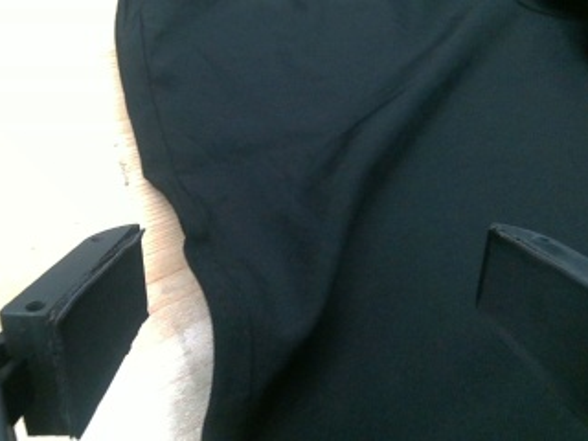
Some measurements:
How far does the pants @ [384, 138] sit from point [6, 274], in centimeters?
I get 17.0 cm.
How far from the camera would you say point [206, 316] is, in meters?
About 0.138 m.
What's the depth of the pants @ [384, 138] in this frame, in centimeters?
I'd say 19.0 cm.
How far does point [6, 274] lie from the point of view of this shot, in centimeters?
I'd estimate 14.4 cm.
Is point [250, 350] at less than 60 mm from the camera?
No.
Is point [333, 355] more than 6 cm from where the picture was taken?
Yes.
